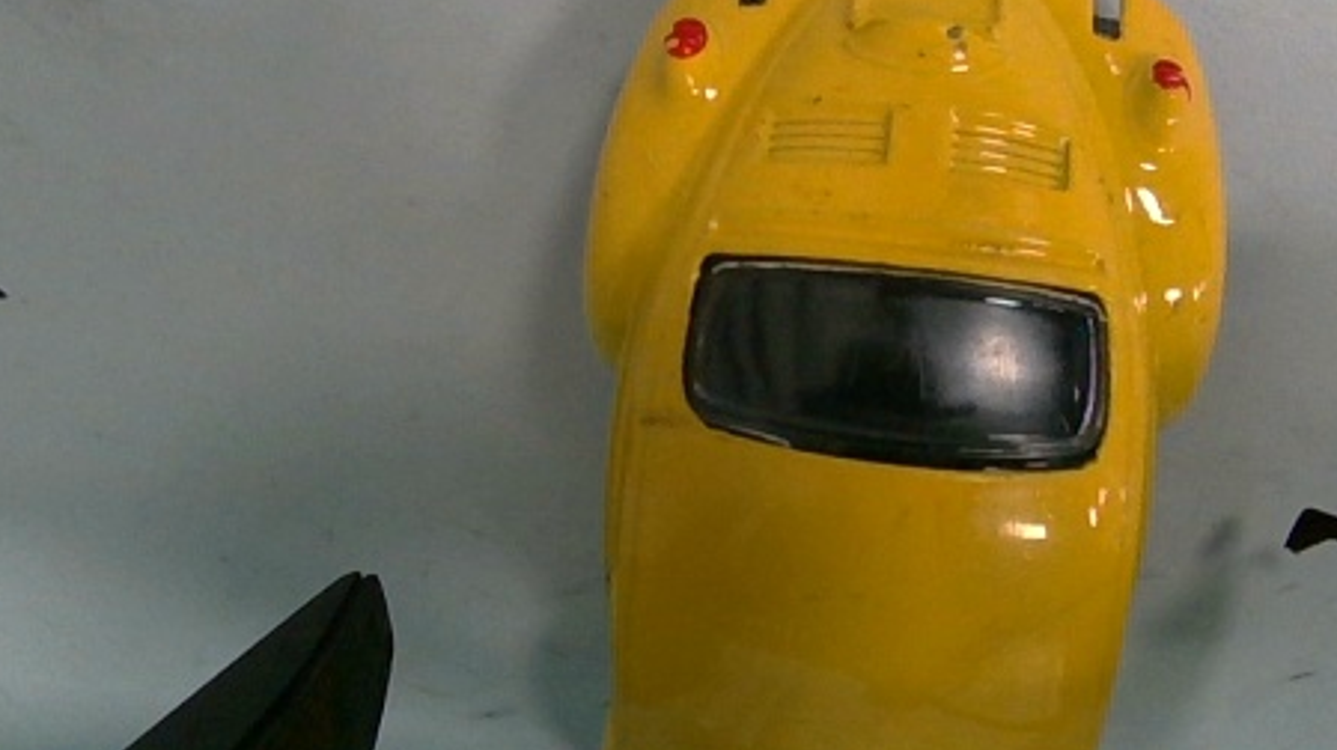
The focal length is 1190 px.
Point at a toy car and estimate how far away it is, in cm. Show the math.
Position in the image: (909, 212)
Endpoints: (614, 421), (1147, 480)
Apparent span = √((1147 - 614)² + (480 - 421)²) = 536 px
True span ≈ 3.5 cm
Depth = focal length · true span / apparent span = 1190 · 3.5 / 536 = 7.8 cm
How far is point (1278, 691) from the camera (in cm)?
12.2
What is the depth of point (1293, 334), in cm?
10.2
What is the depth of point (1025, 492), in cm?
7.3
